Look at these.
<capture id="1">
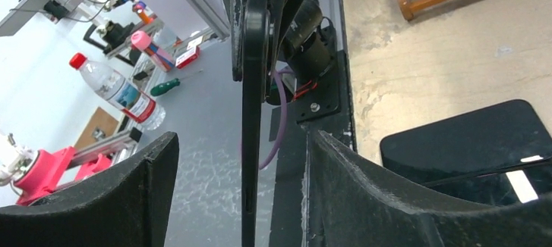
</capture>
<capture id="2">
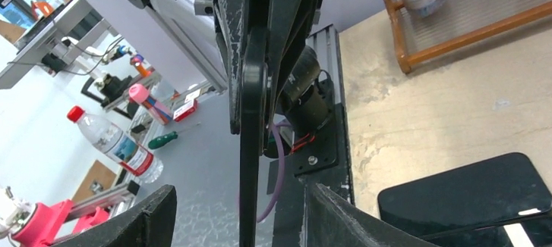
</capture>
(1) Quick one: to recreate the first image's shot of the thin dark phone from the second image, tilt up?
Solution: no
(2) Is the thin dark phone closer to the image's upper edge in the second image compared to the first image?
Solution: no
